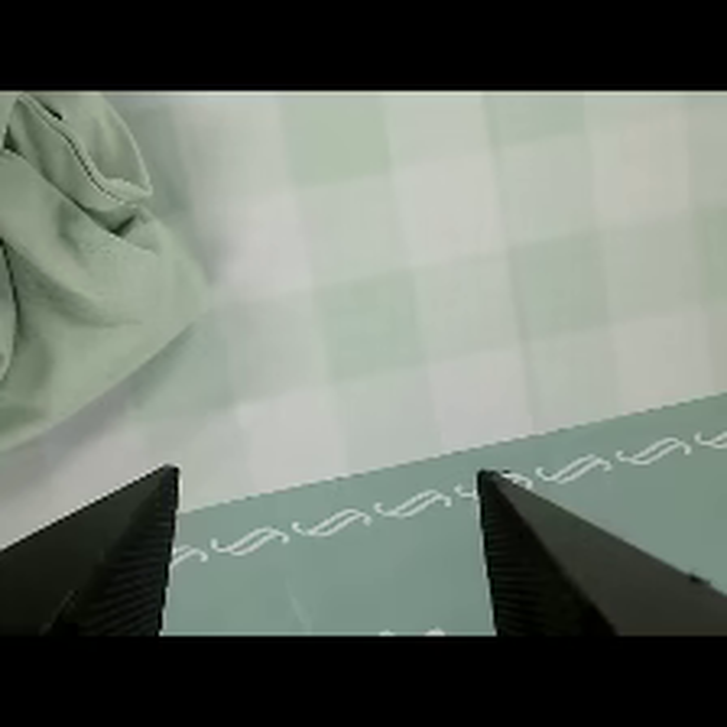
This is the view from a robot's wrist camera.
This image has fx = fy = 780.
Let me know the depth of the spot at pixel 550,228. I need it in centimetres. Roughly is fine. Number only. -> 30
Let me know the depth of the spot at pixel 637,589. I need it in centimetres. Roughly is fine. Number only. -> 8
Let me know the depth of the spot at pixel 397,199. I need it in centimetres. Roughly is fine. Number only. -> 29
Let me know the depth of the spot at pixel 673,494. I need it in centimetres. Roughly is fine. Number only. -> 32
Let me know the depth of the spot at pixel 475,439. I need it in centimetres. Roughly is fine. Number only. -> 31
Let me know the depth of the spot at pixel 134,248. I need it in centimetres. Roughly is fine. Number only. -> 28
